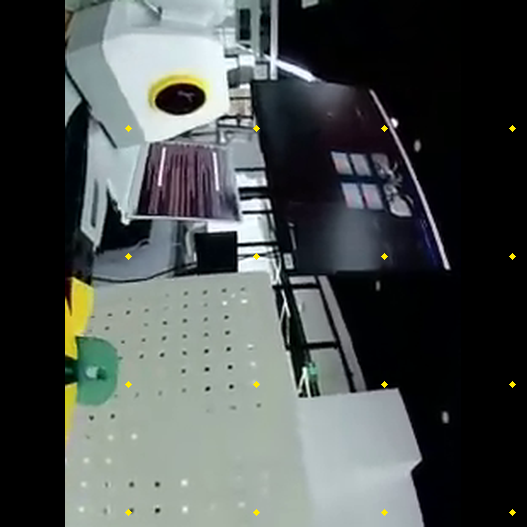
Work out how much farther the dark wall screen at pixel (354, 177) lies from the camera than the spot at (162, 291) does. The additional distance from the camera to the dark wall screen at pixel (354, 177), beyond the spot at (162, 291), is 0.283 m.
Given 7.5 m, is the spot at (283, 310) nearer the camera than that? yes
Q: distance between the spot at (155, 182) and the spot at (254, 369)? A straight line from the spot at (155, 182) to the spot at (254, 369) would be 0.564 m long.
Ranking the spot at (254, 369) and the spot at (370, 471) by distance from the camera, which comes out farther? Between the spot at (254, 369) and the spot at (370, 471), the more distant from the lens is the spot at (370, 471).
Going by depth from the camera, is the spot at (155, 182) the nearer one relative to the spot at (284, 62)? yes
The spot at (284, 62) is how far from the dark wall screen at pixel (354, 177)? The 3D distance between the dark wall screen at pixel (354, 177) and the spot at (284, 62) comes to 5.394 m.
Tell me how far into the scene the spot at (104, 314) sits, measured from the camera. Relative to the camera, the spot at (104, 314) sits at a depth of 0.448 m.
